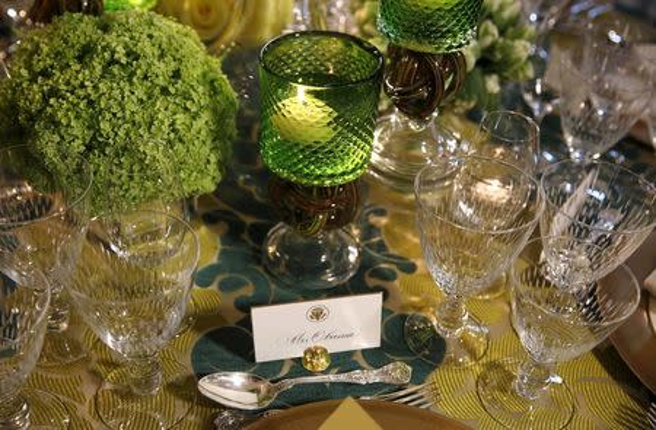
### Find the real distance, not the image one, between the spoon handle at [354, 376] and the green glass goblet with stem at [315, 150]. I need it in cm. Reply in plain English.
distance from the spoon handle at [354, 376] to the green glass goblet with stem at [315, 150] is roughly 18.0 centimetres

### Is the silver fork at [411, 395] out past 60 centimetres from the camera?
yes

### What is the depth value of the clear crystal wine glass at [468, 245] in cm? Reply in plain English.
The clear crystal wine glass at [468, 245] has a depth from the camera of 85.7 centimetres.

